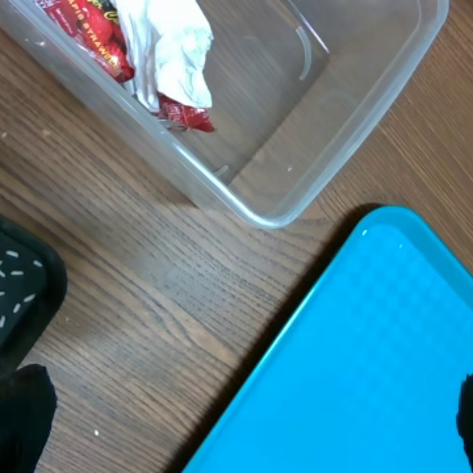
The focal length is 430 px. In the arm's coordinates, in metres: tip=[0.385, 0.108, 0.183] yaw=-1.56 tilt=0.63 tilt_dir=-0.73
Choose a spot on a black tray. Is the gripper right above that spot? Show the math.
Black tray: at (41, 281)
Going straight down, the gripper lands at: (122, 288)
Offset right in the picture: about -0.045 m
Offset up in the picture: about 0.005 m
Picture right, in the arm's axes = (cos(yaw), sin(yaw)) = (cos(-1.56), sin(-1.56)) = (0.011, -1.000)
Picture up, in the arm's axes = (-sin(yaw), cos(yaw)) = (1.000, 0.011)
Move = offset right * picture right + offset up * picture up = -0.045 * (0.011, -1.000) + 0.005 * (1.000, 0.011) = (0.005, 0.045) m
Goal = tip + move = (0.385, 0.108) + (0.005, 0.045) = (0.390, 0.153) m
Distance to move = sqrt(0.005^2 + 0.045^2) = 0.045 m
Lined up (within 0.02 m)? 0.045 >= 0.02, so no
